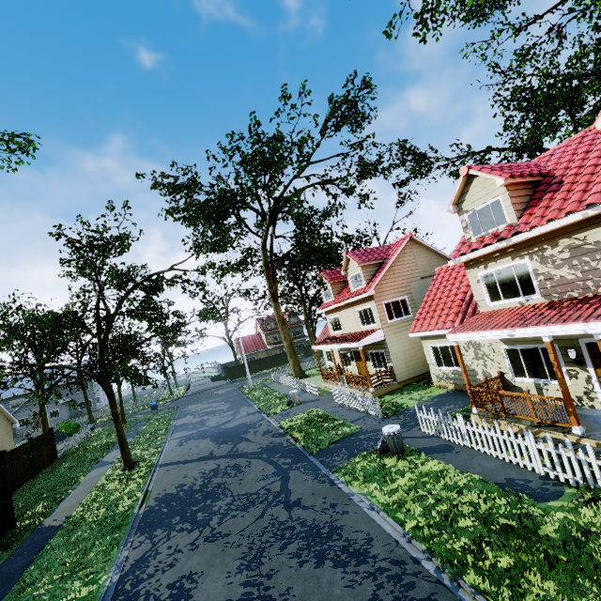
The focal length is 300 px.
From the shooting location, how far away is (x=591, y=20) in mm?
16234

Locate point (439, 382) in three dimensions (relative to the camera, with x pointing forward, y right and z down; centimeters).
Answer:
(1664, 772, 455)

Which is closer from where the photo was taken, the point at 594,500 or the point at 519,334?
the point at 594,500

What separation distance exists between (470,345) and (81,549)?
17.0 meters

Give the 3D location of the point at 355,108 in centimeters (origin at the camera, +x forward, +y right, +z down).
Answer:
(3042, 556, -1944)

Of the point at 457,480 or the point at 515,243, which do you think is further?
the point at 515,243

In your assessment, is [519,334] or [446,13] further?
[446,13]

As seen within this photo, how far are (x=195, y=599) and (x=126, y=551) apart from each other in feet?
13.5

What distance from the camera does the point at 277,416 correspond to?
20.3 meters

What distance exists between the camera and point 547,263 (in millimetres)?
9773

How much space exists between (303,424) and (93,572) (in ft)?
33.3

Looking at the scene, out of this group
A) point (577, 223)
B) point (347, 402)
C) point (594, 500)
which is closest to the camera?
point (594, 500)

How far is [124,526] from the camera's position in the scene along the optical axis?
10.9 m

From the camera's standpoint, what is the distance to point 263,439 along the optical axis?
16.4 m

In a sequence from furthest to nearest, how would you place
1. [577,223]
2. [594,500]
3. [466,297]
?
1. [466,297]
2. [577,223]
3. [594,500]

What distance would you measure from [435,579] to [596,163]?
1196cm

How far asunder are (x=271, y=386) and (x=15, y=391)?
153 feet

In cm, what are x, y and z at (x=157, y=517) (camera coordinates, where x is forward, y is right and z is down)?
(1086, -518, 786)

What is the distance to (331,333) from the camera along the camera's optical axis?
86.2 feet

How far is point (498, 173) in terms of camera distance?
10469 millimetres

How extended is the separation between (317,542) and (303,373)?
2494 centimetres

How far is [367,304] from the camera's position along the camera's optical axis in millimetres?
20109

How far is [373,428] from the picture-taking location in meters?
13.7
